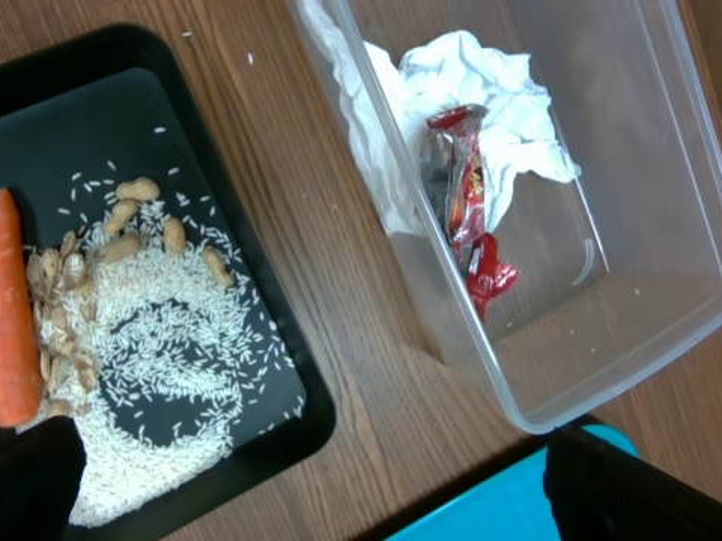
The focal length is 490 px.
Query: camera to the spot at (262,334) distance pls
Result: I'd estimate 320 millimetres.
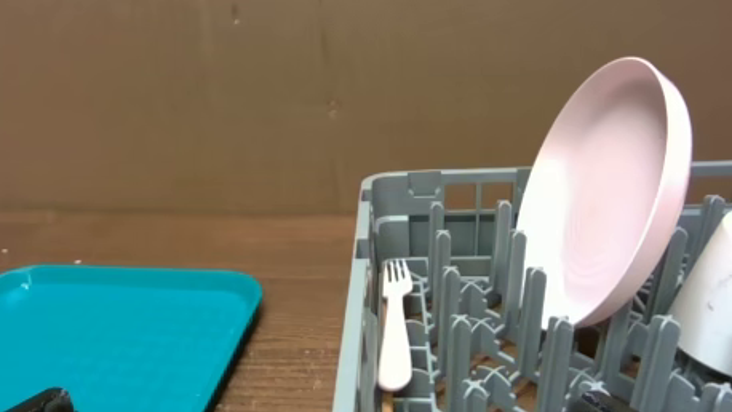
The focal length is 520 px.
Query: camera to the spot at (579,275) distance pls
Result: I'd estimate 363 millimetres.
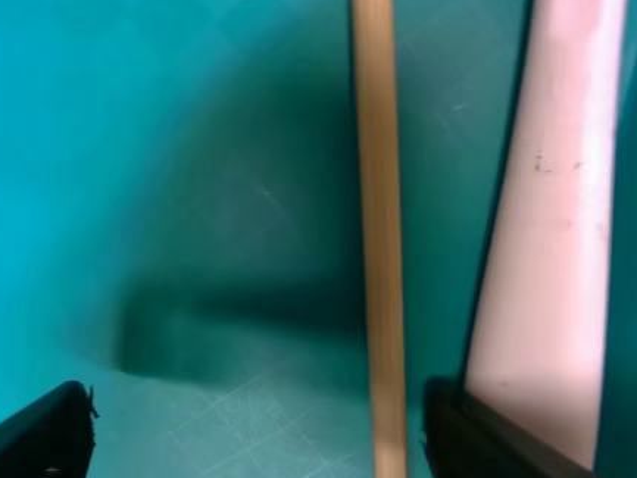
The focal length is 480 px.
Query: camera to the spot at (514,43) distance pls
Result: I'd estimate 89 millimetres.
